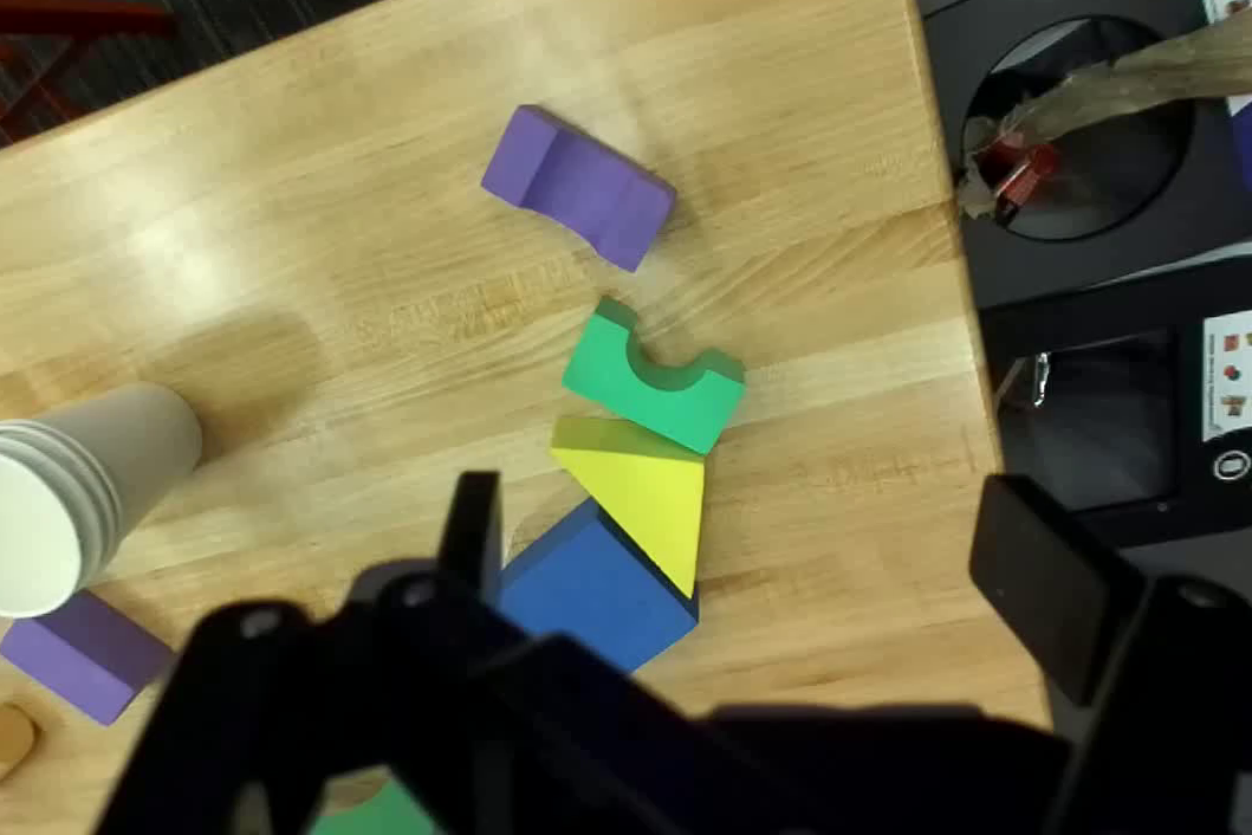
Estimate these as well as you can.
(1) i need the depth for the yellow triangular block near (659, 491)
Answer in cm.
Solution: It's about 39.9 cm away.
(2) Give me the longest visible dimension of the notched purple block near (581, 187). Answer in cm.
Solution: around 7.6 cm
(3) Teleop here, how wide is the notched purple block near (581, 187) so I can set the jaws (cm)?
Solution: Close to 3.8 cm.
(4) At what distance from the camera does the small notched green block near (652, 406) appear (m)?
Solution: The depth is 0.386 m.
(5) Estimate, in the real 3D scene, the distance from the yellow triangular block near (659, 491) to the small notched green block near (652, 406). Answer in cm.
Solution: It comes to 4.2 cm.
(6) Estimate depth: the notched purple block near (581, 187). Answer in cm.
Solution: Looks like 37.2 cm.
